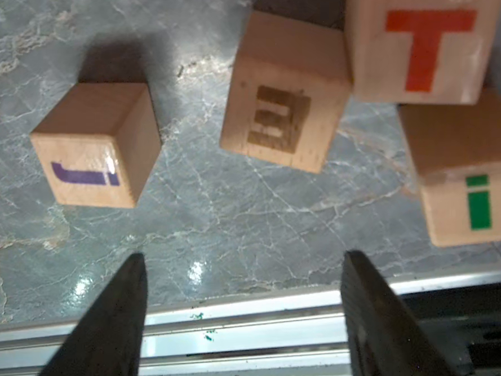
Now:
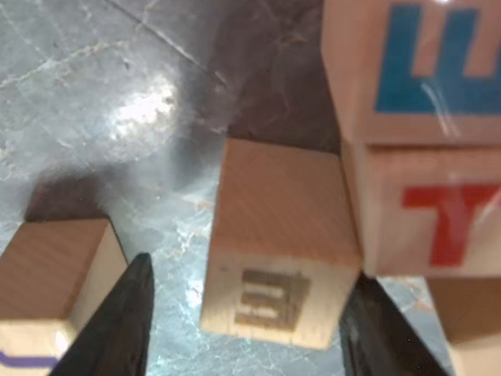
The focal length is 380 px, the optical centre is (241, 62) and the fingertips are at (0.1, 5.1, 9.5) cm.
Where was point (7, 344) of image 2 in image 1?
[65, 157]
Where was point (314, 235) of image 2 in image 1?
[316, 64]
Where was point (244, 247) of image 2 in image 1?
[261, 65]
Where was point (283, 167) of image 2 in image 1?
[295, 30]
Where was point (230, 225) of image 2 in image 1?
[251, 50]
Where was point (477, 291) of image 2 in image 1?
[443, 136]
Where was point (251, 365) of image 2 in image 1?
[253, 243]
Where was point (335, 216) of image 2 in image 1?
[334, 57]
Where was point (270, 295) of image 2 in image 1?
[277, 113]
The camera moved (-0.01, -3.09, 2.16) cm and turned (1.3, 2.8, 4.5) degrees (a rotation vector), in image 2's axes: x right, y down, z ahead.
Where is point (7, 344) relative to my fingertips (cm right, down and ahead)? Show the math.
In image 1: (65, 157)
Lens distortion: small
With the camera's turn undone = (65, 157) rotated by (-1.3, -2.8, -4.5) degrees = (49, 183)
Disparity in y = 183 - 344 = -161 px
Pixels from centre = 183 - 62 = 121 px
Depth = (focal length * move down - pixels from centre * move ahead) / disparity = (380 * (-3.09) - 121 * 2.16) / (-161) = (-1174.2 - 261.36) / (-161) = -1435.56 / (-161) = 8.9 cm
Right of the camera ≈ -5.5 cm
Down from the camera ≈ 6.2 cm
Offset = (right, down, depth) - fingertips = (-5.5, 6.2, 8.9) - (0.1, 5.1, 9.5) = (-5.6, 1.1, -0.6) cm
Between the fingers? no
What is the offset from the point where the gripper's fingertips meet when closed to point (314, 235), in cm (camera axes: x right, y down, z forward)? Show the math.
In image 1: (316, 64)
Lens distortion: small
With the camera's turn undone = (316, 64) rotated by (-1.3, -2.8, -4.5) degrees = (297, 67)
Disparity in y = 67 - 235 = -168 px
Pixels from centre = 67 - 62 = 5 px
Depth = (focal length * move down - pixels from centre * move ahead) / disparity = (380 * (-3.09) - 5 * 2.16) / (-168) = (-1174.2 - 10.8) / (-168) = -1185 / (-168) = 7.1 cm
Right of the camera ≈ 1.4 cm
Down from the camera ≈ 3.0 cm
Offset = (right, down, depth) - fingertips = (1.4, 3.0, 7.1) - (0.1, 5.1, 9.5) = (1.3, -2.1, -2.4) cm
Between the fingers? no
